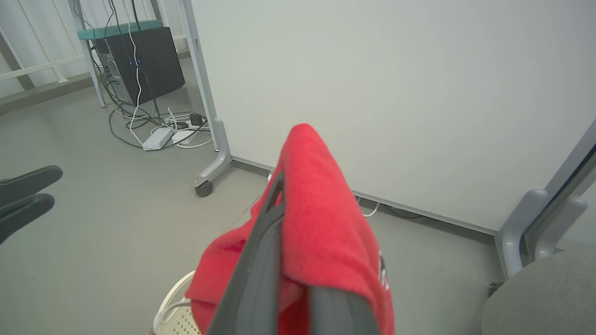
**Quick one: the surface at [430, 238] or the black computer tower at [140, 63], which is farther out from the camera?
(a) the black computer tower at [140, 63] (b) the surface at [430, 238]**
a

**Say which is nearer to the lens: the surface at [235, 12] or the surface at [139, 31].
(a) the surface at [139, 31] (b) the surface at [235, 12]**
b

**Please report the distance between the lens and the surface at [145, 302].
(a) 552 millimeters (b) 272 millimeters (c) 1121 millimeters**
a

